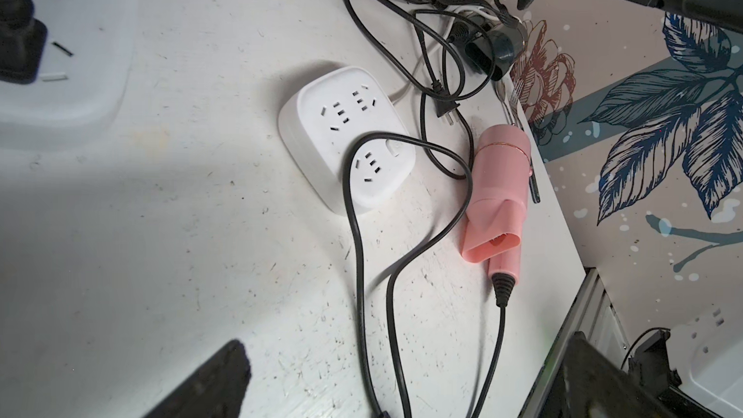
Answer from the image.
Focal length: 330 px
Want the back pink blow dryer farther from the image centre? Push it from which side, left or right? left
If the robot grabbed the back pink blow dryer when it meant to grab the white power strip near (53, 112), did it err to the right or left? right
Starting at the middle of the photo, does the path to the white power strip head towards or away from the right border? away from
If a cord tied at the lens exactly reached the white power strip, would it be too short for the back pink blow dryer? yes
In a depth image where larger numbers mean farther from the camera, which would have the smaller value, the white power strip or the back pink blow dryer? the white power strip
